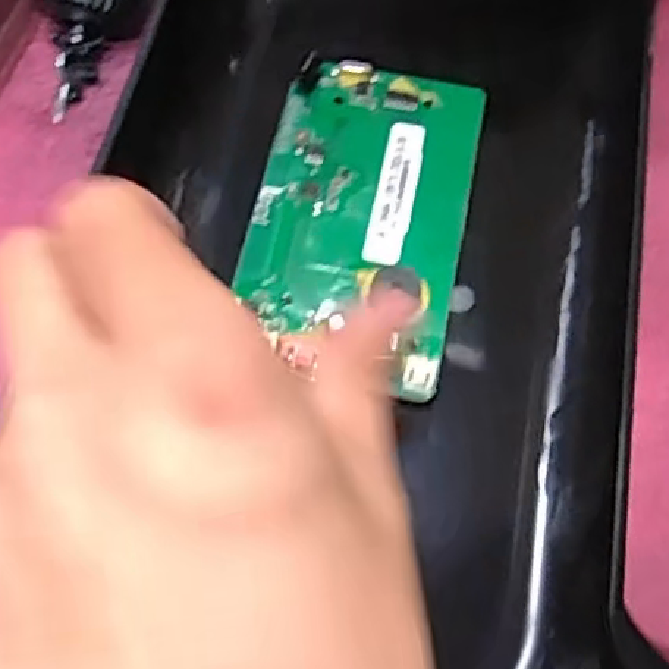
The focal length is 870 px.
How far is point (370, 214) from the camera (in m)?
0.25
